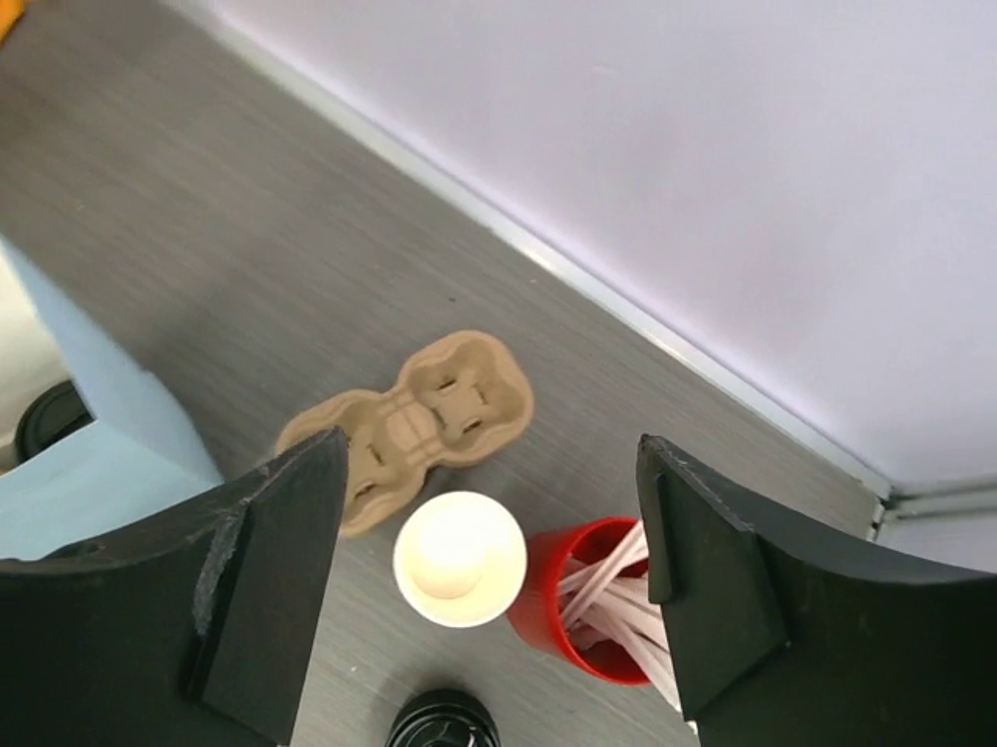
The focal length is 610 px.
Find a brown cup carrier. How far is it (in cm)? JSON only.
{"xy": [458, 405], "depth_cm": 55.6}
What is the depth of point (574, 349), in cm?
62.3
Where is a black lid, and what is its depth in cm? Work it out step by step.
Position in the image: (441, 716)
Opposite edges: (396, 718), (491, 718)
Apparent span = 491 - 396 = 95 px
Physical span ≈ 7.0 cm
Depth = focal length · physical span / apparent span = 610 · 7.0 / 95 = 44.9 cm
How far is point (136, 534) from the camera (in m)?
0.081
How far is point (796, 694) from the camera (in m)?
0.071
